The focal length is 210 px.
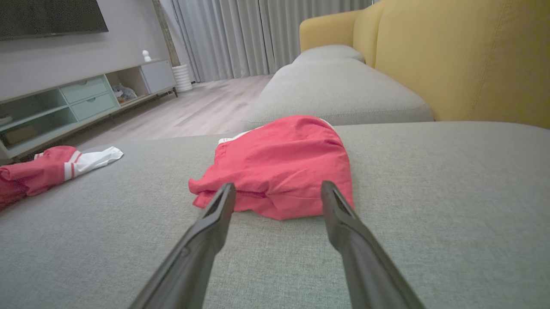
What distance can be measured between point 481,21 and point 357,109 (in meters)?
0.302

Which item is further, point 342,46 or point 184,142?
point 342,46

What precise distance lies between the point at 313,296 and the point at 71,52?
2.932 metres

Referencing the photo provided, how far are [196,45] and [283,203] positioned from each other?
13.552 feet

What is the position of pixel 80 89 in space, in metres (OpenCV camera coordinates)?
(-1.657, -0.708, 1.743)

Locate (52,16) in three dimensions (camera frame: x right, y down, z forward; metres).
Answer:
(-1.931, -1.355, 1.688)

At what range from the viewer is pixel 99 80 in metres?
1.889

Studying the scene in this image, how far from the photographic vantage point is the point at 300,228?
0.201m

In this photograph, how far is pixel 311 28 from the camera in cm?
243.8

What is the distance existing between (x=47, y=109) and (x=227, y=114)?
1409 mm

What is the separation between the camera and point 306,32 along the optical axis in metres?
2.486

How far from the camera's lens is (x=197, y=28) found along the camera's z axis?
10.979 feet

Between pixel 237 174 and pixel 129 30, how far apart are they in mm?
3386

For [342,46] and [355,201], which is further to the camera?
[342,46]

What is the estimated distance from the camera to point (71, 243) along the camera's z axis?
23.3 cm

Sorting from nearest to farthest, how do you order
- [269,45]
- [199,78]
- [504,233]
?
[504,233]
[269,45]
[199,78]

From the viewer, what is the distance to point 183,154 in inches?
14.89

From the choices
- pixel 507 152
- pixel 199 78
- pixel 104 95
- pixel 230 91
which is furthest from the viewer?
pixel 199 78

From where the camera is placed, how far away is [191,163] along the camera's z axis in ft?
1.115

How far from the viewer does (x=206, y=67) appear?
3.638 meters

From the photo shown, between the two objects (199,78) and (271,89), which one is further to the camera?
(199,78)

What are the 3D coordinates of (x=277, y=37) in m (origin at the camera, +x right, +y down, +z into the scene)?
(0.038, -2.065, 3.226)

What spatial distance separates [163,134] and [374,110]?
1612 mm
